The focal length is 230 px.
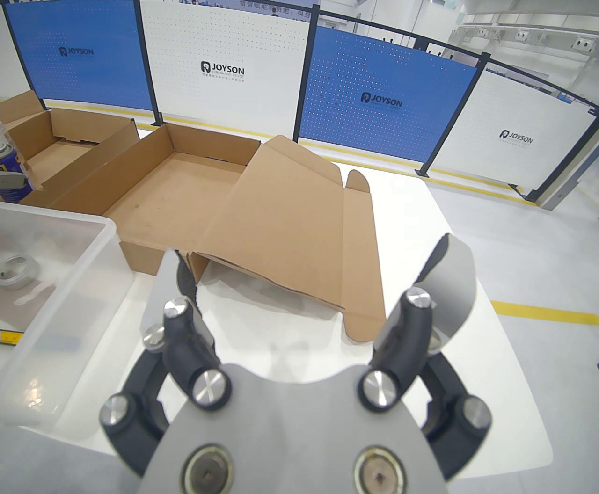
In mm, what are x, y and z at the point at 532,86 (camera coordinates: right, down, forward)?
(2065, -1344, 1781)

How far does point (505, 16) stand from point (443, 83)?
3.439ft

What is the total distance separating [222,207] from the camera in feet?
1.032

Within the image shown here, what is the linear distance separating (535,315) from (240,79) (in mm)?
2892

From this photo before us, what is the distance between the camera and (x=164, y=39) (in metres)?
1.832

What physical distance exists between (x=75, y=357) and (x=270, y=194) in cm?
30.9

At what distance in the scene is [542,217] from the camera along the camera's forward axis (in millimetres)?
2149

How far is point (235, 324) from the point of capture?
0.900 ft

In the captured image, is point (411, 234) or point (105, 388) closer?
point (105, 388)

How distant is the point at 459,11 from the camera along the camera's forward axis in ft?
6.291

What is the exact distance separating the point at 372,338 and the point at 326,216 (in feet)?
0.699

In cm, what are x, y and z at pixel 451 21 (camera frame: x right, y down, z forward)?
(145.5, -207.5, 195.3)

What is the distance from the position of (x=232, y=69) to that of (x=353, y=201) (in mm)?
2213

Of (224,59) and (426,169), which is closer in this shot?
(224,59)

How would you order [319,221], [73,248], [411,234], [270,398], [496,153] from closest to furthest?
1. [270,398]
2. [73,248]
3. [319,221]
4. [411,234]
5. [496,153]

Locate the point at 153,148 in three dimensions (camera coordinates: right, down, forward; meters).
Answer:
(-0.297, -0.182, 0.444)

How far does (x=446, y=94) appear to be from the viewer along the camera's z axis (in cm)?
190.8

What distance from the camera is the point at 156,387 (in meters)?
0.074

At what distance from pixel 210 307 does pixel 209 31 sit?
2.457 metres

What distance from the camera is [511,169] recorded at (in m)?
2.270

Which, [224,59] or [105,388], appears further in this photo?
[224,59]

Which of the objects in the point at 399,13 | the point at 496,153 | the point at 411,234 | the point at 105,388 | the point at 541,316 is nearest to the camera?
the point at 105,388

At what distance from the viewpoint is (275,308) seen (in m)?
0.297
